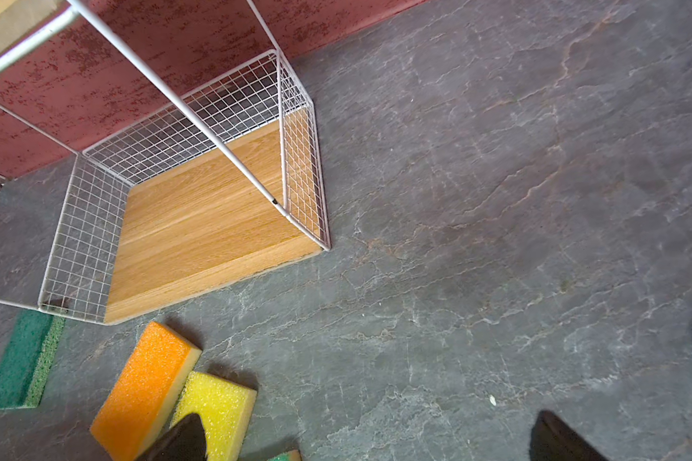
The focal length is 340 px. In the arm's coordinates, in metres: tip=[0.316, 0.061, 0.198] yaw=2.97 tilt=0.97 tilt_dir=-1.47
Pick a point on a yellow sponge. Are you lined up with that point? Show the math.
Yellow sponge: at (220, 400)
Going straight down, the gripper lands at: (450, 423)
Offset right in the image ≈ -0.198 m
Offset up in the image ≈ 0.018 m
Image right, in the arm's axes = (cos(yaw), sin(yaw)) = (cos(2.97), sin(2.97)) = (-0.985, 0.171)
Image up, in the arm's axes = (-sin(yaw), cos(yaw)) = (-0.171, -0.985)
Move = offset right × image right + offset up × image up = -0.198 × (-0.985, 0.171) + 0.018 × (-0.171, -0.985) = (0.192, -0.052) m
Target = tip + move = (0.316, 0.061) + (0.192, -0.052) = (0.508, 0.009) m
Distance to move = √(0.192² + (-0.052)²) = 0.199 m
Lined up (within 0.02 m)? 0.199 ≥ 0.02, so no
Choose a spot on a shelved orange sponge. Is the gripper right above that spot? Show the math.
Shelved orange sponge: at (131, 419)
Going straight down, the gripper lands at: (450, 423)
Offset right in the image ≈ -0.305 m
Offset up in the image ≈ 0.005 m
Image right, in the arm's axes = (cos(yaw), sin(yaw)) = (cos(2.97), sin(2.97)) = (-0.985, 0.171)
Image up, in the arm's axes = (-sin(yaw), cos(yaw)) = (-0.171, -0.985)
Move = offset right × image right + offset up × image up = -0.305 × (-0.985, 0.171) + 0.005 × (-0.171, -0.985) = (0.300, -0.057) m
Target = tip + move = (0.316, 0.061) + (0.300, -0.057) = (0.616, 0.004) m
Distance to move = √(0.300² + (-0.057)²) = 0.305 m
Lined up (within 0.02 m)? 0.305 ≥ 0.02, so no
